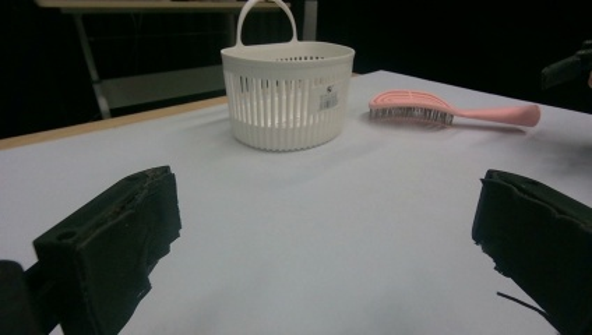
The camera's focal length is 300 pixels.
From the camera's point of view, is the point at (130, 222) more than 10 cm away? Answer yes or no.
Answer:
no
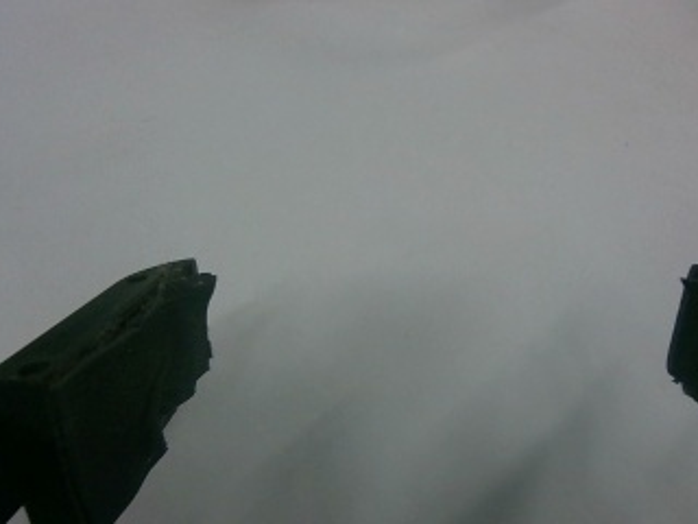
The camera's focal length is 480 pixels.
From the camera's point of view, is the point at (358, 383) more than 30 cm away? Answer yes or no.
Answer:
no
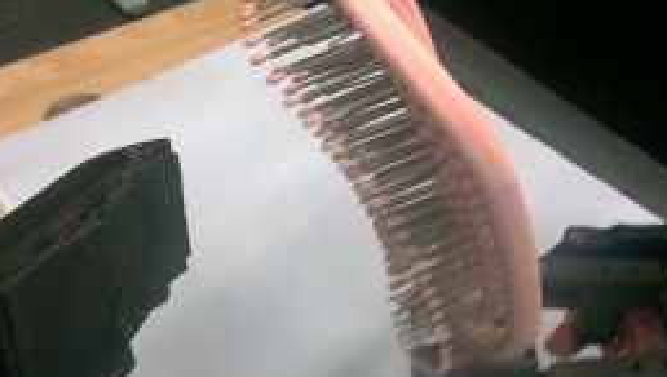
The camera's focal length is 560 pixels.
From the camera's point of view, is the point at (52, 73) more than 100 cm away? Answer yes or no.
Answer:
no
